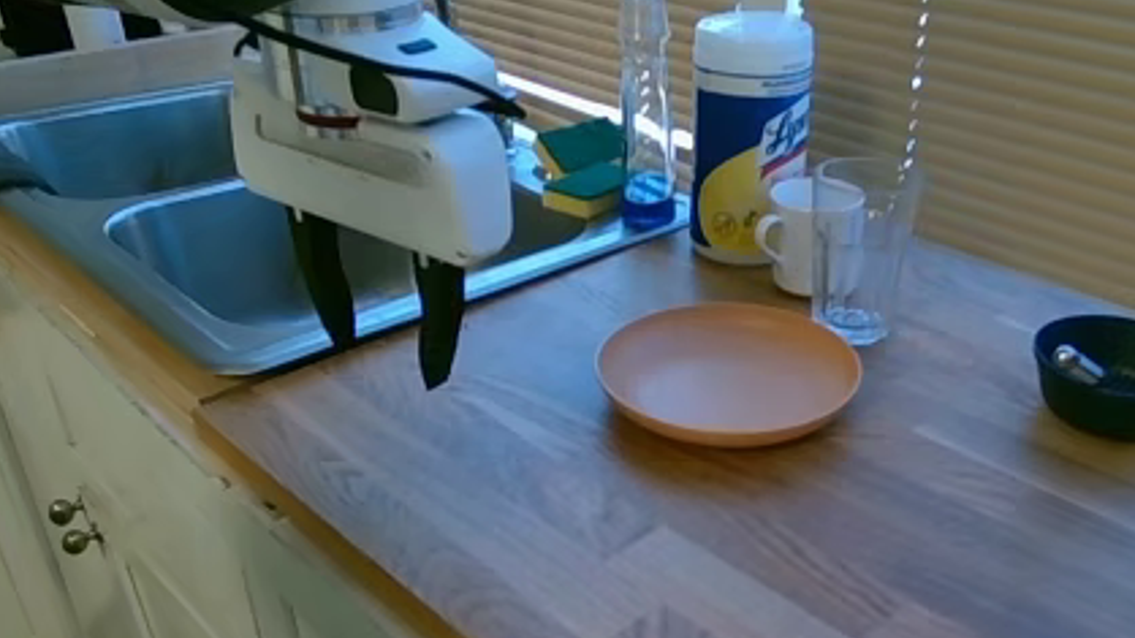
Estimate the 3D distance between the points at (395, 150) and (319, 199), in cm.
8.0
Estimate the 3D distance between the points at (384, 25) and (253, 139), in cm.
14.2
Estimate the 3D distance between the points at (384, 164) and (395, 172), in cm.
0.8
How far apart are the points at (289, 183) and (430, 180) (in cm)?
12.4
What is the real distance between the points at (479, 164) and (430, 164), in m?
0.025
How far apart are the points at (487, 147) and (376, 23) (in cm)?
8.1
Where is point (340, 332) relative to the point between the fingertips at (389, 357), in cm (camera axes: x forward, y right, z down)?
1.2, -3.5, -1.7
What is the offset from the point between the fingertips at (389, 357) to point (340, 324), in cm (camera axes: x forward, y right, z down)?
1.0, -3.4, -2.2
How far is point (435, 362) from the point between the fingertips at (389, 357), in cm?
5.3
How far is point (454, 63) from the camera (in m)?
0.547
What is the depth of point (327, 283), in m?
0.670
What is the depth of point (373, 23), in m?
0.538
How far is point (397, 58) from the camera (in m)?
0.536
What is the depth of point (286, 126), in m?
0.615
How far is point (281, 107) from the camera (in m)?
0.606
